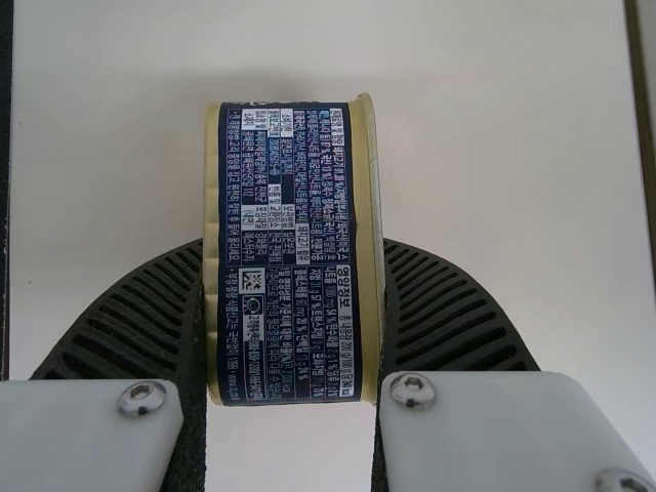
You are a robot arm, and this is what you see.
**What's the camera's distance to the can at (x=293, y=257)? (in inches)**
4.0

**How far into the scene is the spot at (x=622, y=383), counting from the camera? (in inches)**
8.1

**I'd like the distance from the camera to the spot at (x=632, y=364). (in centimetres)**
20.8

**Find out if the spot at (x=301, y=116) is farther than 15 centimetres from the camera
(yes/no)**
no

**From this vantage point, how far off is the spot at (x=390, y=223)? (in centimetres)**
18.7

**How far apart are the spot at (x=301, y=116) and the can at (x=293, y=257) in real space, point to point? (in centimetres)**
3.8

